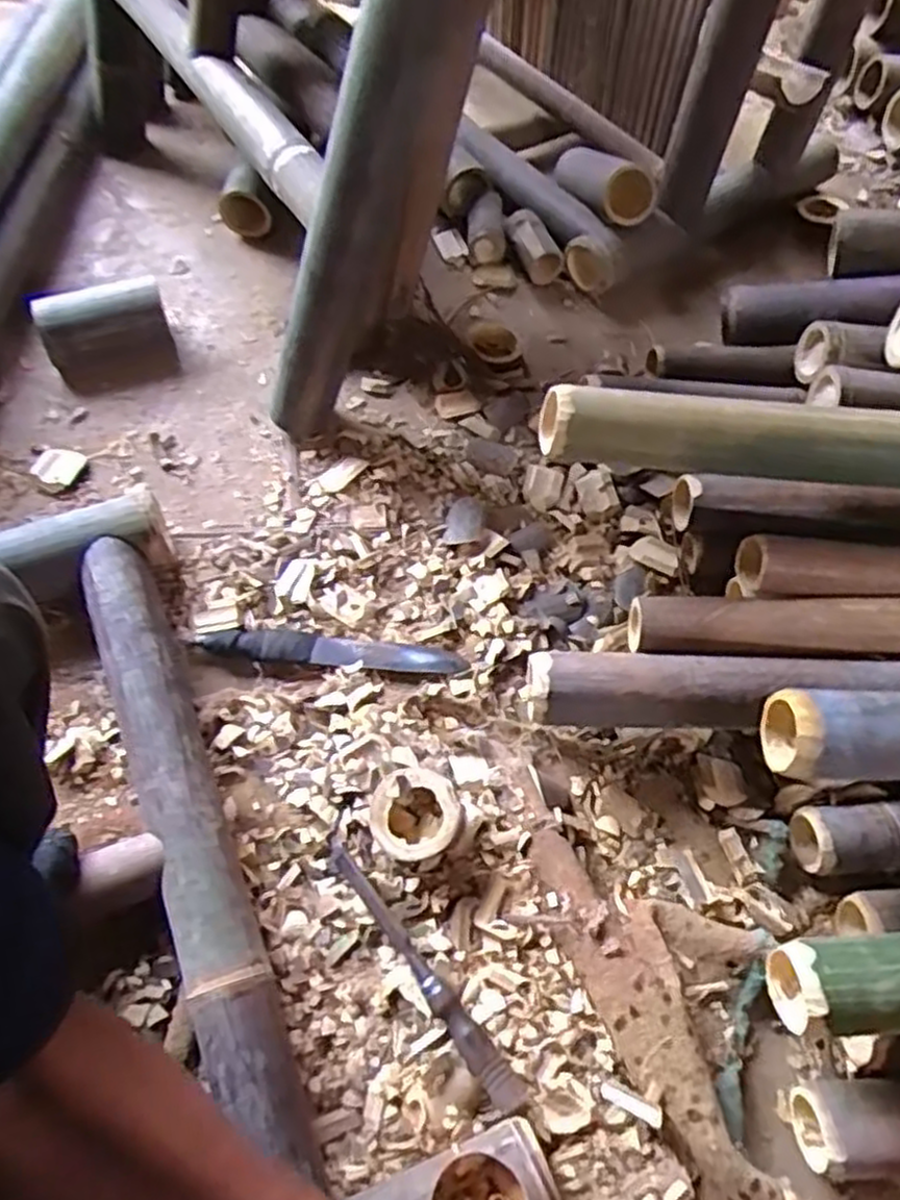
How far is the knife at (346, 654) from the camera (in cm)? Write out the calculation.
Edges: (189, 641), (464, 660)
Actual size across the view ≈ 27.3 cm
Size in the image = √((464 − 189)² + (660 − 641)²) = 276 px
Focal length ≈ 790 px
Depth = focal length × actual size / size in the image = 790 × 27.3 / 276 = 78.1 cm
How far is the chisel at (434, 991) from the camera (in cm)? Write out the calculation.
Edges: (335, 839), (515, 1113)
Actual size across the view ≈ 26.5 cm
Size in the image = √((515 − 335)² + (1113 − 839)²) = 328 px
Depth = focal length × actual size / size in the image = 790 × 26.5 / 328 = 63.8 cm
